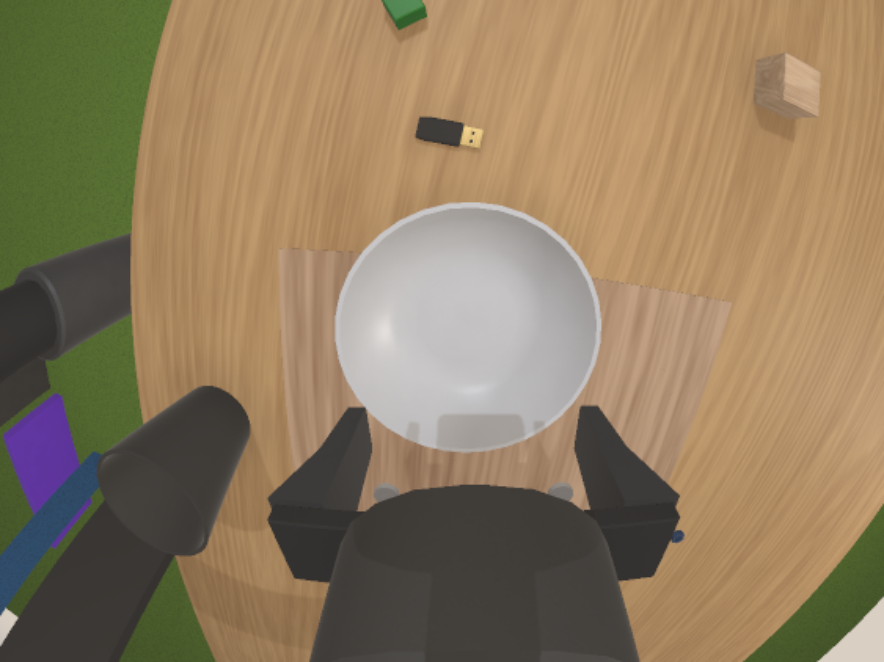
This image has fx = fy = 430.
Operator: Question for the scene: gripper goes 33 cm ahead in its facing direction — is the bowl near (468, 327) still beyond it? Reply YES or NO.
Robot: NO
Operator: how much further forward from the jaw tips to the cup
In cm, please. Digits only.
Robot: 6.0
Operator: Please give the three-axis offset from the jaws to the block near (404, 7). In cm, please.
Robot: left: 3.9, up: 17.8, forward: 14.5
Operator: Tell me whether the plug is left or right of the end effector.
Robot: left
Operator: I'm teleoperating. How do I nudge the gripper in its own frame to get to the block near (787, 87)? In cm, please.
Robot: right: 20.7, up: 15.6, forward: 13.7
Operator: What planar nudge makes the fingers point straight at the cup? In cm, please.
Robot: left: 17.4, down: 7.3
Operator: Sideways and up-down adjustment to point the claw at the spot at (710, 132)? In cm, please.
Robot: right: 16.4, up: 11.5
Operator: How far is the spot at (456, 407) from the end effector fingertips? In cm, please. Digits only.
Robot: 15.8
